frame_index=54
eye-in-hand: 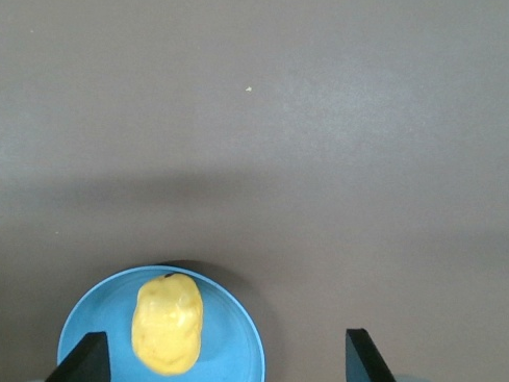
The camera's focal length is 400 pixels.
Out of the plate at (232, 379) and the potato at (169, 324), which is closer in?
The potato.
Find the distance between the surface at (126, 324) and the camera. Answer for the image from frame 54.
389 mm.
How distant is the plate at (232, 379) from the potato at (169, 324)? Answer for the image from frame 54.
102 mm.
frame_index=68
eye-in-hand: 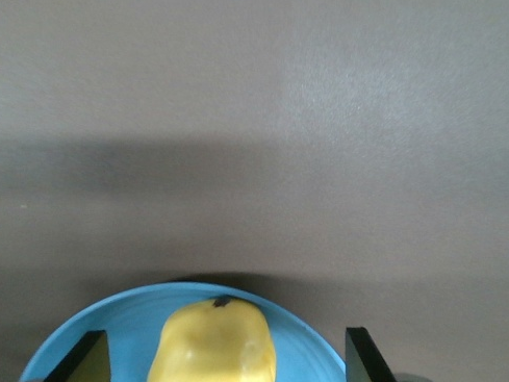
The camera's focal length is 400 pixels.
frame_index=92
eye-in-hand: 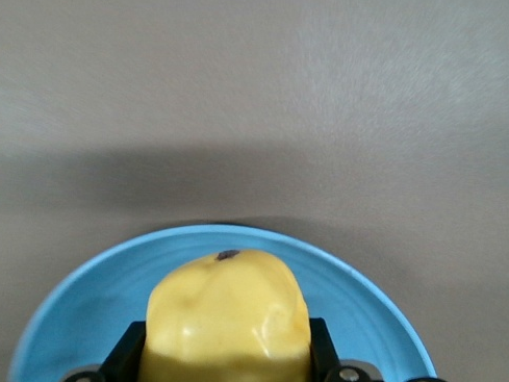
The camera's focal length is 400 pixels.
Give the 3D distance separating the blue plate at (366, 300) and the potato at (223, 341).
76 mm.
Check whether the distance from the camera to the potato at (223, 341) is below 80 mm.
Nope.
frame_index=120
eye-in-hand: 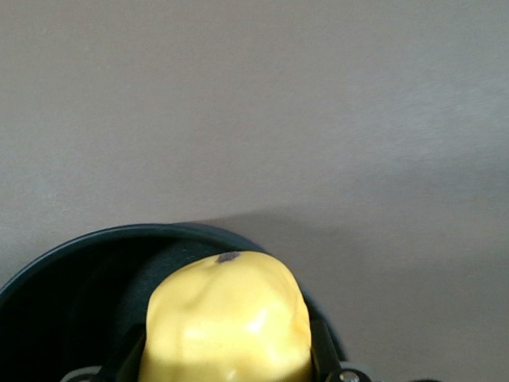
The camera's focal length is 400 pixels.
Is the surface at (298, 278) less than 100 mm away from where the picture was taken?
Nope.
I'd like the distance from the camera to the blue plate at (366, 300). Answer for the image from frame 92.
174 mm.
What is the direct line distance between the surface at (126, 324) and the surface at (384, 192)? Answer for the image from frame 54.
277 mm.
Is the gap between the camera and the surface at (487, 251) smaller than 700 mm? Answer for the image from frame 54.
Yep.
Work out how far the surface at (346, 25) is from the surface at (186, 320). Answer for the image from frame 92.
136 mm.
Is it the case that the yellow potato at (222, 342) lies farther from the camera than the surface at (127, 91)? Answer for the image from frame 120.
Nope.
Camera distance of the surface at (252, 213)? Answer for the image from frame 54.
381 mm.
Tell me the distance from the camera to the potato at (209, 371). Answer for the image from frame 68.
178 mm.
